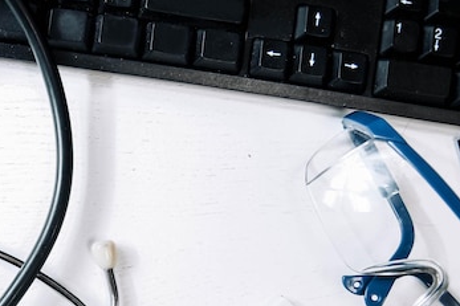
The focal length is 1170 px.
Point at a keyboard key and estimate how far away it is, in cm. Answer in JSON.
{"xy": [412, 82], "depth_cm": 53.3}
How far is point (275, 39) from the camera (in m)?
0.532
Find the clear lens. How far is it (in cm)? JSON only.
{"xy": [357, 199], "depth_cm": 55.4}
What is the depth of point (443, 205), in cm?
55.4
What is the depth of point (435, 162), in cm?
55.3
